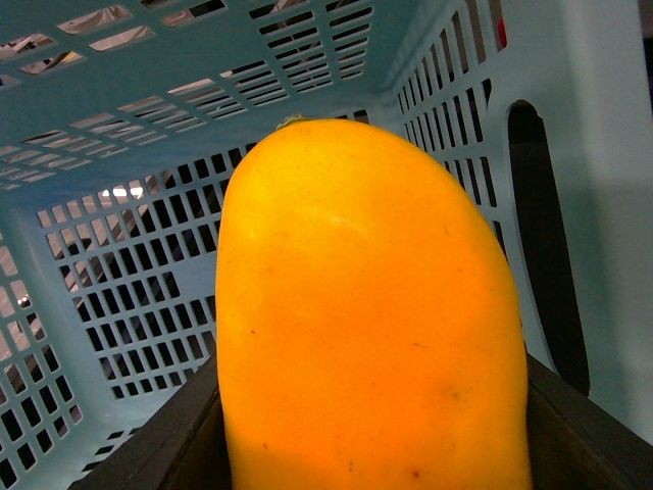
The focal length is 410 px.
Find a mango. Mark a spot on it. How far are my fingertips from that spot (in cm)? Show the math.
Where the fingertips would meet: pixel (358, 341), depth ≈ 10.0 cm
Mango: pixel (372, 307), depth ≈ 6.6 cm
Ahead = object depth - fingertip depth = 6.6 - 10.0 = -3.4 cm
Right of the fingertips ≈ 0.0 cm
Down from the fingertips ≈ -1.3 cm
Total distance = √(ahead² + right² + down²) = √((-3.4)² + 0.0² + (-1.3)²) = 3.6 cm
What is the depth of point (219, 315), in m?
0.07
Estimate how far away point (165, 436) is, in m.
0.07
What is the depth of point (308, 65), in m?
0.21
